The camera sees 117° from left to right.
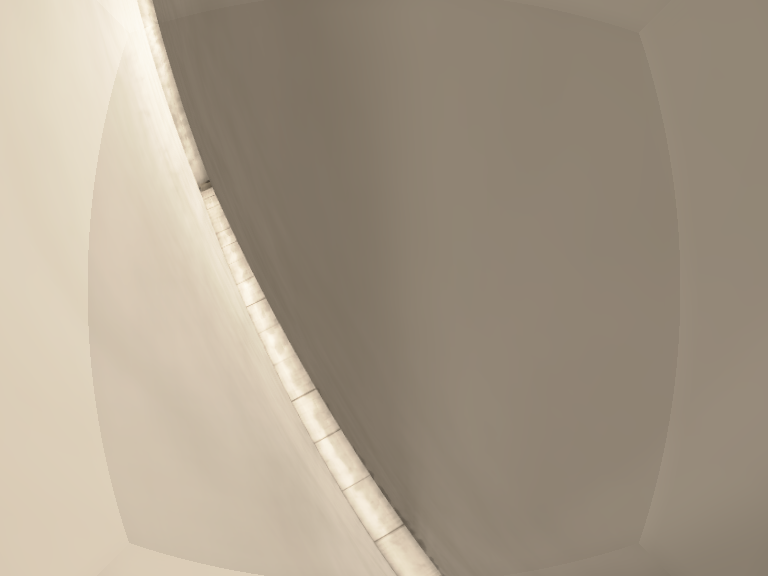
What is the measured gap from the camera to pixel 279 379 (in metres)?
2.059

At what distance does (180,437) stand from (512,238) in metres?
0.209

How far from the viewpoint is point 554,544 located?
0.183 metres

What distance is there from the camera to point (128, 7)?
1.083 metres

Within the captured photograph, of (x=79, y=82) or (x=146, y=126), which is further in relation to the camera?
(x=146, y=126)

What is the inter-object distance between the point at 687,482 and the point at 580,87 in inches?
4.63

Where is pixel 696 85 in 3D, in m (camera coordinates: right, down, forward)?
(0.057, -0.037, 0.045)

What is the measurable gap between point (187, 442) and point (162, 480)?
0.210 feet

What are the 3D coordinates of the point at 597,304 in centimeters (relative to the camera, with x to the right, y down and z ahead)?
(6.0, 0.5, 9.5)

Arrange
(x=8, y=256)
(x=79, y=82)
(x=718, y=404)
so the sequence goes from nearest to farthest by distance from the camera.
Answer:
(x=718, y=404), (x=8, y=256), (x=79, y=82)

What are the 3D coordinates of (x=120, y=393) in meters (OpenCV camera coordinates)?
(-0.124, 0.050, 0.143)

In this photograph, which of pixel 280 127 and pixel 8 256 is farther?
pixel 280 127

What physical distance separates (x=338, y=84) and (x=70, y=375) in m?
0.178

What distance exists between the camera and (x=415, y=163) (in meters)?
0.146

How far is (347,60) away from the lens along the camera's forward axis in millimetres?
151

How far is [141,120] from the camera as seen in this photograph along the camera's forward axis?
0.633 metres

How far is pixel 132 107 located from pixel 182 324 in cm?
50.5

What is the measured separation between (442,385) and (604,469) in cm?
12.7

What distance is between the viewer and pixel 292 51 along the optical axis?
199mm

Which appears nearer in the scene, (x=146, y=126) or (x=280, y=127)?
(x=280, y=127)

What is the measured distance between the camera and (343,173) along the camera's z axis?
219 mm

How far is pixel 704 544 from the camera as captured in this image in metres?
0.074

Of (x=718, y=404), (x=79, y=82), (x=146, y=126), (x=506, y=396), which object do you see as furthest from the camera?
(x=146, y=126)
